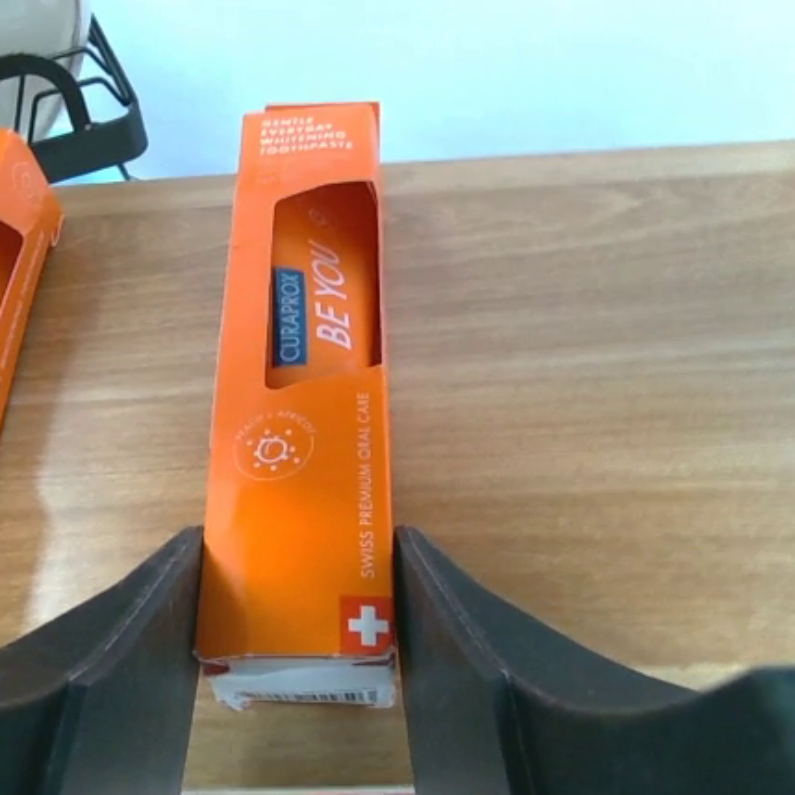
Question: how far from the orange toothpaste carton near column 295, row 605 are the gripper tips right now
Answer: Something like 24 mm.

